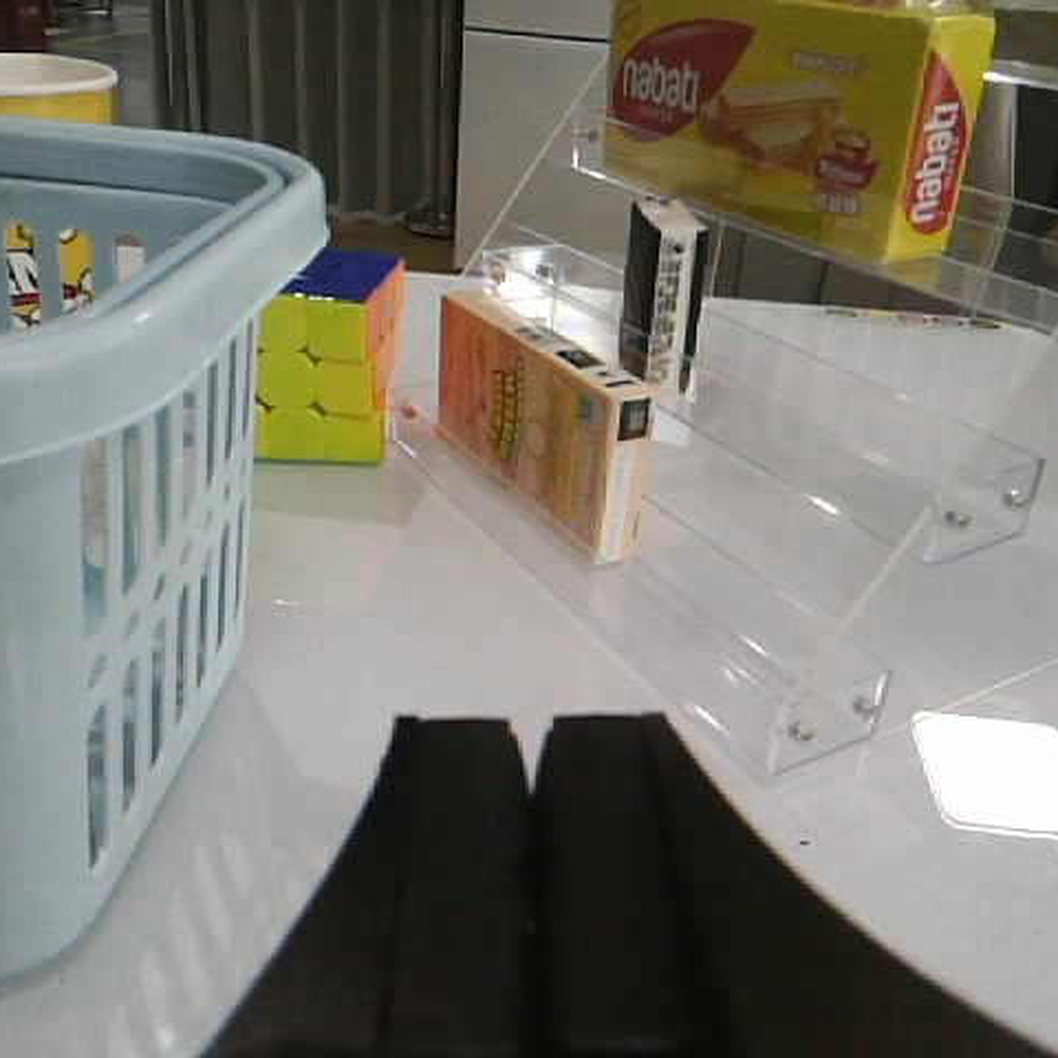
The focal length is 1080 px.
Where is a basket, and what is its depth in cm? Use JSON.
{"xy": [36, 483], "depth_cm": 20.6}
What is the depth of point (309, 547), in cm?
50.0
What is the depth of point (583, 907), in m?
0.08
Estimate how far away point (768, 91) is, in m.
0.46
